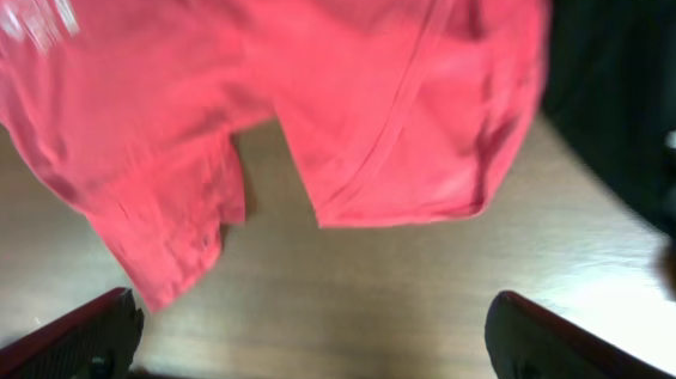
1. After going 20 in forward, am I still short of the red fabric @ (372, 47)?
No
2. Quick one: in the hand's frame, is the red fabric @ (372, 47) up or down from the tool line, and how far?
It's 2.7 cm up in the gripper's frame.
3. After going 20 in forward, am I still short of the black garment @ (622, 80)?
No
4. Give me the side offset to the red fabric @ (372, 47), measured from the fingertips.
Maybe 5.0 cm right.
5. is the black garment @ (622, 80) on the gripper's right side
Yes
